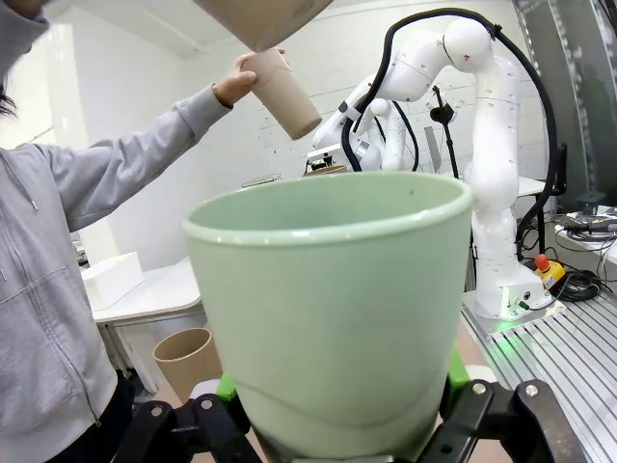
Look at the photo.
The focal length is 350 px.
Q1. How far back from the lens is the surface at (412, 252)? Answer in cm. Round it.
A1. ~6 centimetres

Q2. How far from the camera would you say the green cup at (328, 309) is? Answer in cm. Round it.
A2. ~7 centimetres

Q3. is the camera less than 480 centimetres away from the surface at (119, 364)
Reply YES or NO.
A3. YES

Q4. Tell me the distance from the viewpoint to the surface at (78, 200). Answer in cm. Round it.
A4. ~52 centimetres

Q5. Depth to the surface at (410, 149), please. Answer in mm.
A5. ~2044 millimetres

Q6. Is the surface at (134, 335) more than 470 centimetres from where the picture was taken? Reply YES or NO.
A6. NO

